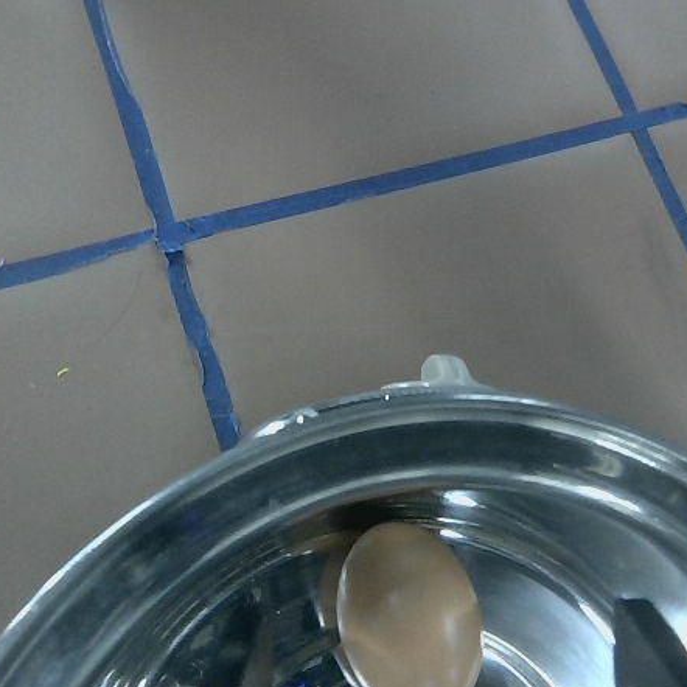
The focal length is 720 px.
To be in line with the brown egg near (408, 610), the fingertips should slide 5 mm left.
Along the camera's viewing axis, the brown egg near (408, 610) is 216 mm out.
